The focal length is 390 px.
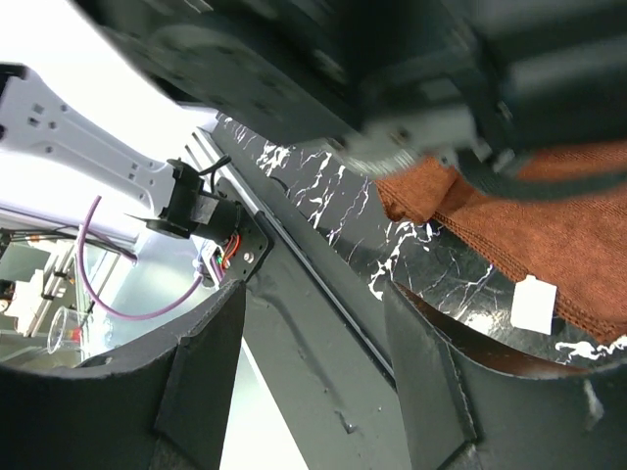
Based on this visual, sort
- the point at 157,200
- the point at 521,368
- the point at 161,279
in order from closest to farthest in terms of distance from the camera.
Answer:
the point at 521,368, the point at 157,200, the point at 161,279

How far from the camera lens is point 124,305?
777 mm

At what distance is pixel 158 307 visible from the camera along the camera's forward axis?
666 mm

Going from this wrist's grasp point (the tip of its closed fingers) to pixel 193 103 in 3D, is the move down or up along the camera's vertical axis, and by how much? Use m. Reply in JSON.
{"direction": "up", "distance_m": 0.064}

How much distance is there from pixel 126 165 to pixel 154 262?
386 millimetres

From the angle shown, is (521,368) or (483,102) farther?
(483,102)

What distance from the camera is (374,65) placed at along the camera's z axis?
10.4 cm

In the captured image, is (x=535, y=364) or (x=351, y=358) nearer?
(x=535, y=364)

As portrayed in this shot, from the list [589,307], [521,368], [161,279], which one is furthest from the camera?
[161,279]

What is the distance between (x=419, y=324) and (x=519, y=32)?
7.4 centimetres

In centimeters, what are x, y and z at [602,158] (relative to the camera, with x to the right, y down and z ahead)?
(19.0, -5.4, 25.2)

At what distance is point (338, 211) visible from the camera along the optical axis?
0.424 m

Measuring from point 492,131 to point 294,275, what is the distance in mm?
345

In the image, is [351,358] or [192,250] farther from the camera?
[192,250]

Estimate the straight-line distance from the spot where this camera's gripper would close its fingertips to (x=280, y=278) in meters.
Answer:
0.314

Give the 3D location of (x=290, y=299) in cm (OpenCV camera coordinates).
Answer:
(-3.1, 6.8, 43.6)

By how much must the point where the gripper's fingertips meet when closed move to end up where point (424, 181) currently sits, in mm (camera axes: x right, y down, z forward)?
(80, -62, 132)

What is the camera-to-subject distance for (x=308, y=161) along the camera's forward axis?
48.8 centimetres

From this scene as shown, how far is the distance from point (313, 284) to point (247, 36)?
1.148 ft

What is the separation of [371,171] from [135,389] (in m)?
0.118

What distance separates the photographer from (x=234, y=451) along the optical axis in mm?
433

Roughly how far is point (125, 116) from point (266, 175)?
1.136 ft

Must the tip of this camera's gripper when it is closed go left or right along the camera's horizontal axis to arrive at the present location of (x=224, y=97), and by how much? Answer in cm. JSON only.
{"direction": "left", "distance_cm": 2.4}

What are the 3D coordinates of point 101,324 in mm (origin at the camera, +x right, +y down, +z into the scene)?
(-476, 188, 838)

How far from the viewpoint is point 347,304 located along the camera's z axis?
38.3 centimetres

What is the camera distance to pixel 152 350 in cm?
8.1

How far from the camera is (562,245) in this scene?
26.1cm
